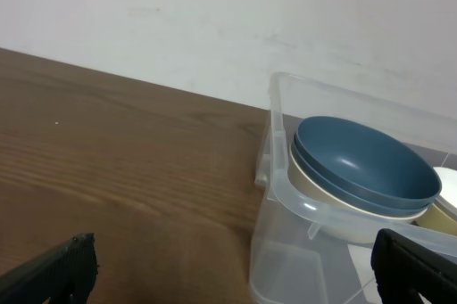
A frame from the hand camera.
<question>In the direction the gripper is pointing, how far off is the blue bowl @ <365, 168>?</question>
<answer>The axial distance from the jaws to the blue bowl @ <365, 168> is 26.7 cm.</answer>
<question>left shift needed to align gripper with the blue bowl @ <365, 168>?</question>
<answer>No</answer>
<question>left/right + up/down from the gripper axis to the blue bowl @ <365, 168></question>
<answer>The sideways and vertical offset from the gripper's axis to the blue bowl @ <365, 168> is 18.6 cm to the right and 13.1 cm down.</answer>
